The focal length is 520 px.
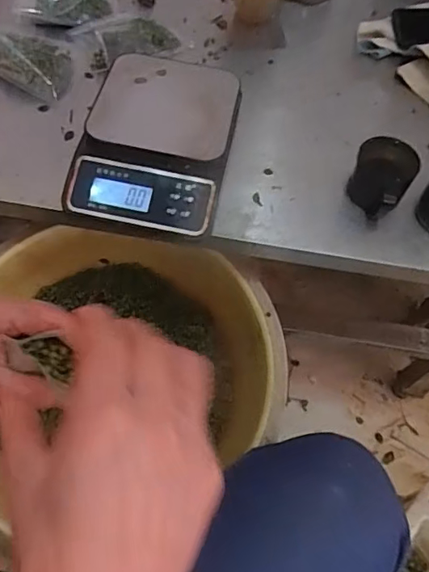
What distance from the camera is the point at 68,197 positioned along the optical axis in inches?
20.19

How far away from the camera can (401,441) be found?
914 millimetres

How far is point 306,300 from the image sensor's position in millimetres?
1064

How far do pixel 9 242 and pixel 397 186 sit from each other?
1.433 feet

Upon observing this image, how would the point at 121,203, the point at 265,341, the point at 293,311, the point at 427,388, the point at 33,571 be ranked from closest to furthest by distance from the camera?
1. the point at 33,571
2. the point at 121,203
3. the point at 265,341
4. the point at 427,388
5. the point at 293,311

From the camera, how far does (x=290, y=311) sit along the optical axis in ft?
3.54

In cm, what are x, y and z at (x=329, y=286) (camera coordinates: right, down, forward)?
(22.8, -0.1, 103.8)

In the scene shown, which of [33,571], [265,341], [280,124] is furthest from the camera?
[280,124]

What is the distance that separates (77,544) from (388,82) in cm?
68.0

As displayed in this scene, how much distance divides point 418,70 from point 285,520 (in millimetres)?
574

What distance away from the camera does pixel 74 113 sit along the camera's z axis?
1.948ft

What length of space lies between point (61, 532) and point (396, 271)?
43.4cm

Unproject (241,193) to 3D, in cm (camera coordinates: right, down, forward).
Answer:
(2.9, -10.1, 55.7)

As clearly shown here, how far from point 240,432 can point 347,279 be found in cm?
46.6

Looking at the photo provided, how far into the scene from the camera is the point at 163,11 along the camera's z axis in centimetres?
71.0

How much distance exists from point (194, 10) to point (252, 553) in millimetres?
676

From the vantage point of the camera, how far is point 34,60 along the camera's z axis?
611 millimetres

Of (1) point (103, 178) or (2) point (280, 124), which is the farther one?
(2) point (280, 124)

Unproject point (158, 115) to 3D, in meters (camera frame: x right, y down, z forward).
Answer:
(-0.059, -0.180, 0.531)

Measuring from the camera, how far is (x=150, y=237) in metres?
0.53

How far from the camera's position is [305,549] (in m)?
0.40

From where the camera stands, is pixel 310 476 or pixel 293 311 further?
pixel 293 311

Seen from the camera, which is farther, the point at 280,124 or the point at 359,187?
the point at 280,124
